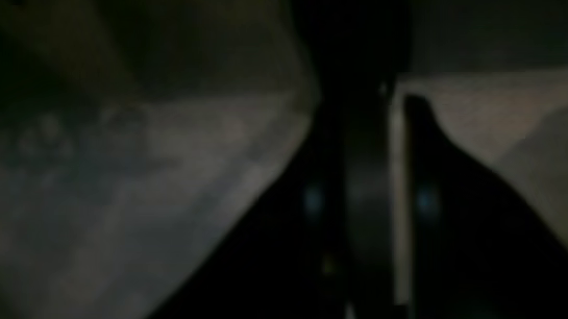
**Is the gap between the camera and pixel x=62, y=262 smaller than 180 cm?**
Yep

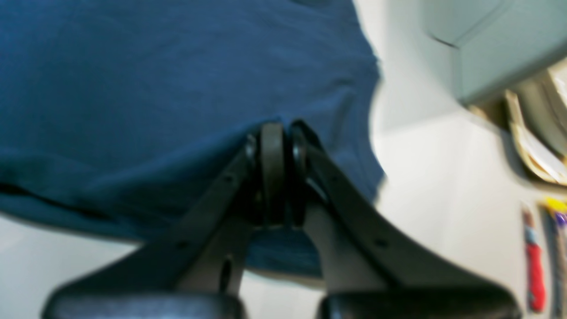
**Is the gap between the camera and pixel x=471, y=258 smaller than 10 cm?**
Nope

